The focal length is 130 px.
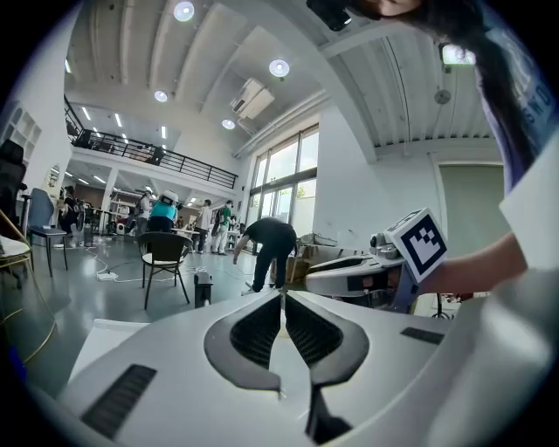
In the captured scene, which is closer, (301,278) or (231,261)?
(301,278)

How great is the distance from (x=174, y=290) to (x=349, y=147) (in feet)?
12.340

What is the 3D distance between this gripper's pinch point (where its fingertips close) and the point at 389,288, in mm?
119

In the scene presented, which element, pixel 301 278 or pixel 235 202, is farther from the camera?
pixel 235 202

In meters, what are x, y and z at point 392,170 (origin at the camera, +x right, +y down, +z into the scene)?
(1.916, -0.956, 1.792)

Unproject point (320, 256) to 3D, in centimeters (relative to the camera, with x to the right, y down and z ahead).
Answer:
(74.4, 57.4, 240.8)

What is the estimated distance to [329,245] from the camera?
200.6 centimetres

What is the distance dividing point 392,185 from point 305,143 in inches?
118.91

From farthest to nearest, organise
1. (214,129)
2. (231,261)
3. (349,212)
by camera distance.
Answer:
(214,129) > (231,261) > (349,212)

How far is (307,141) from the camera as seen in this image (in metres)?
3.761

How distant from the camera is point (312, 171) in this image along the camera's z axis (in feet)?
10.922

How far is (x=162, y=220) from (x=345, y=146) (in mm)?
3943

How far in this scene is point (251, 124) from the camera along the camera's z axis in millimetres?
4577

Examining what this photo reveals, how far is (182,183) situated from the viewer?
4416 mm

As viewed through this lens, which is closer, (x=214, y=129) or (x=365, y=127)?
(x=365, y=127)

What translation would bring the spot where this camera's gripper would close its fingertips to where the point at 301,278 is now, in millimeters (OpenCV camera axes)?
(369, 922, 2247)

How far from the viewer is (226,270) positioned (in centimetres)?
242.2

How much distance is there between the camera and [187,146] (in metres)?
4.425

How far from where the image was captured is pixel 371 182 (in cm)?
205.4

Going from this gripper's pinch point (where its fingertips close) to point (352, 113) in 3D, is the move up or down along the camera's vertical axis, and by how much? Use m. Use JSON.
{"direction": "up", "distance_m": 1.434}

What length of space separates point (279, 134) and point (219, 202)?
4132 millimetres

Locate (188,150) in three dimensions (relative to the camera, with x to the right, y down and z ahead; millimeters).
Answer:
(-3948, -3198, 4480)

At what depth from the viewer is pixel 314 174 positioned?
326.4 centimetres

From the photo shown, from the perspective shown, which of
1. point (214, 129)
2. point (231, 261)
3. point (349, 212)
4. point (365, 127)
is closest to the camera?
point (365, 127)

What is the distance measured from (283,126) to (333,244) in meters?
4.338

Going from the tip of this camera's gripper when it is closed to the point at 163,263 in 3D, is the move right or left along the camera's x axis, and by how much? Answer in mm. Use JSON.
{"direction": "left", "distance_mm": 1054}

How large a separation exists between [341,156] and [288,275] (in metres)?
2.654
